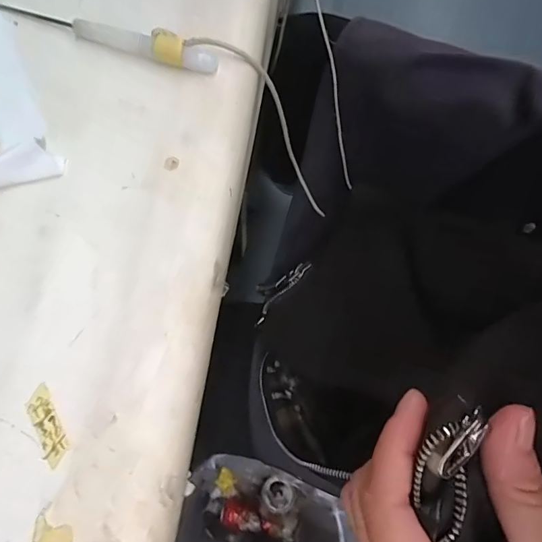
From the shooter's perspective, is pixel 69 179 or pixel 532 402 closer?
pixel 532 402

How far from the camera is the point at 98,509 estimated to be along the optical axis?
0.18 m

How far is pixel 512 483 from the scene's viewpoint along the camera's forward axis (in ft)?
0.47

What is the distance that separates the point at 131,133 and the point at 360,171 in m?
0.25

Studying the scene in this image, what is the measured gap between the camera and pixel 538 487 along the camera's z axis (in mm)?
140

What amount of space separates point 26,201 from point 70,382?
94 mm

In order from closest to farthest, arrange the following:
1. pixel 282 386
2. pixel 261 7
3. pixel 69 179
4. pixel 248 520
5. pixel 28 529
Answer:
pixel 28 529, pixel 69 179, pixel 261 7, pixel 282 386, pixel 248 520

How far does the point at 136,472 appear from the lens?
0.18m

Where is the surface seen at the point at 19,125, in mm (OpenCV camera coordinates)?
(-132, -77, 213)

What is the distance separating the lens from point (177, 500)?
18.6 centimetres

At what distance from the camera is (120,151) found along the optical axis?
0.22 m

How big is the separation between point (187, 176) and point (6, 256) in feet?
0.32

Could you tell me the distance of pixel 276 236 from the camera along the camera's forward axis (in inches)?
24.37

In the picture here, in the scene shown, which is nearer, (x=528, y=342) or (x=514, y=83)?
(x=528, y=342)

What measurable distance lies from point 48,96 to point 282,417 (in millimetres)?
261

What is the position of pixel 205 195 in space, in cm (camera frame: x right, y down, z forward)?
(-3.4, -3.9, 21.2)

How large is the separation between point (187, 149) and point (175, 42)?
0.06m

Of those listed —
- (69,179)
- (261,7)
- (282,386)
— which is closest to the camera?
(69,179)

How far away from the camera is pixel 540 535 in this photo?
0.446 ft

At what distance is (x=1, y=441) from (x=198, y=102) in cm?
19.0

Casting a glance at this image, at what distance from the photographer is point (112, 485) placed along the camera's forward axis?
0.595 ft

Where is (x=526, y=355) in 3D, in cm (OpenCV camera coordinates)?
(10.2, 3.4, 16.3)

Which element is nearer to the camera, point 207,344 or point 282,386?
point 207,344
